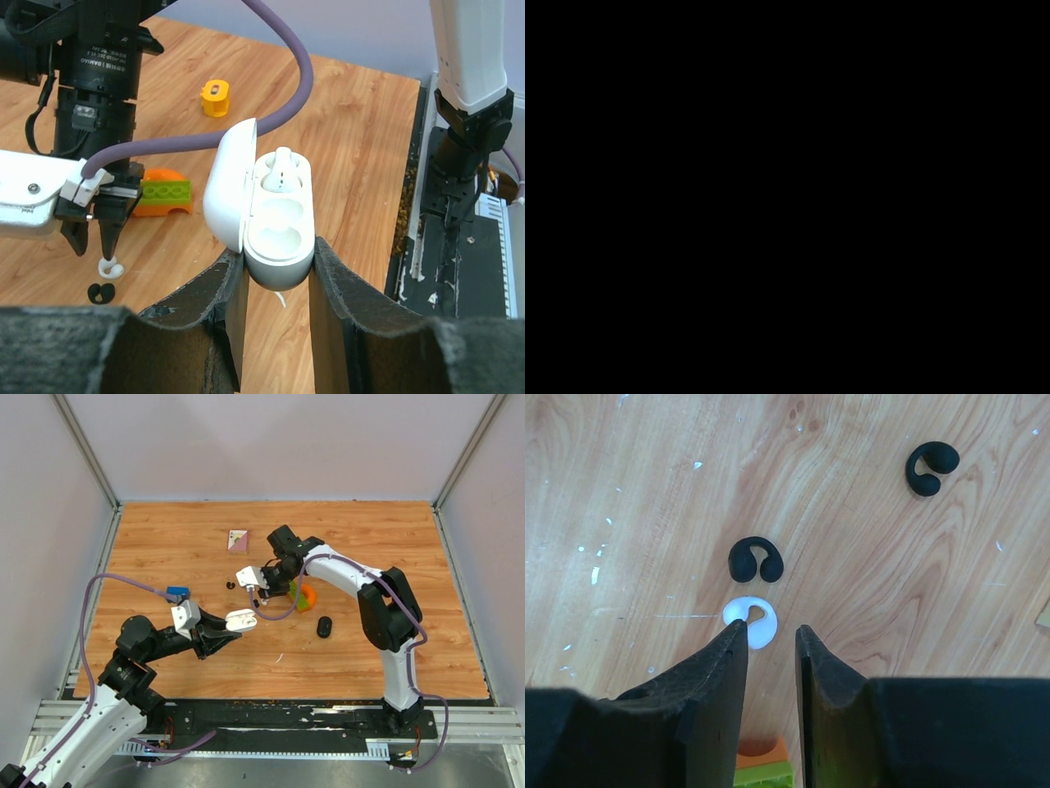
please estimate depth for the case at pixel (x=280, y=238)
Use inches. 4.6
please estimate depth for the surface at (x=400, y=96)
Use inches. 26.0
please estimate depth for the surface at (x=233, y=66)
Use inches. 27.7
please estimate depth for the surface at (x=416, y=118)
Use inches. 24.5
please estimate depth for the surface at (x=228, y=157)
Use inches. 4.8
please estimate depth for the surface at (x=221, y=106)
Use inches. 22.8
